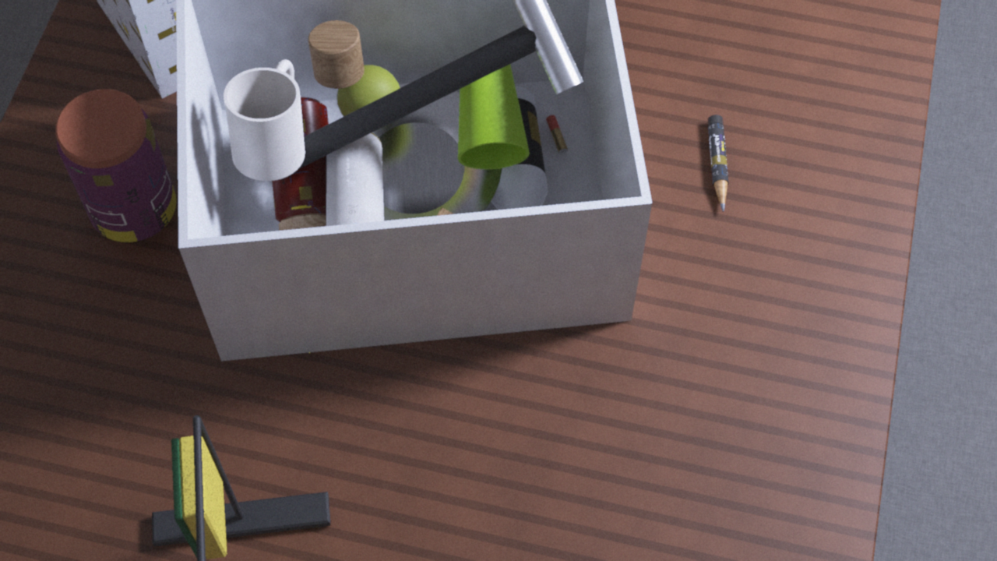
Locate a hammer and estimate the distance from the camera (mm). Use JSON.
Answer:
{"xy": [455, 78], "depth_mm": 1339}

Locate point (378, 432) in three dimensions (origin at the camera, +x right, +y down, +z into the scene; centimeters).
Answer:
(-11.3, 14.3, 140.4)

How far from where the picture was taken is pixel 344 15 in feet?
4.79

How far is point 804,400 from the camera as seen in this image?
1420 millimetres

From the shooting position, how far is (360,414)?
4.635ft

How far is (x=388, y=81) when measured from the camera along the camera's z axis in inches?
57.36

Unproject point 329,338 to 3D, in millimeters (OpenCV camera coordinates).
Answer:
(-161, 55, 1423)

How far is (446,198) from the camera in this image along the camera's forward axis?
148.1 cm

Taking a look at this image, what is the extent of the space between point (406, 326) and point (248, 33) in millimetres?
332

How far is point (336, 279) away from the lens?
132.2 centimetres

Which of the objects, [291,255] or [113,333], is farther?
[113,333]

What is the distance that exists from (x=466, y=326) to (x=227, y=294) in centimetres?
23.9

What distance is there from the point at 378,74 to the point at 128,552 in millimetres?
508

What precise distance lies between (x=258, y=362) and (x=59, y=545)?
0.25 meters

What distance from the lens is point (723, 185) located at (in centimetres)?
151.9

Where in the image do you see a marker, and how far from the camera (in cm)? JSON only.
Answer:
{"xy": [718, 157], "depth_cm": 153.2}

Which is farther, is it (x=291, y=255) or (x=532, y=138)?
(x=532, y=138)

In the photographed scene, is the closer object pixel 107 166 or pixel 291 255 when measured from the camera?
pixel 291 255

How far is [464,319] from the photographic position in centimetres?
142.0
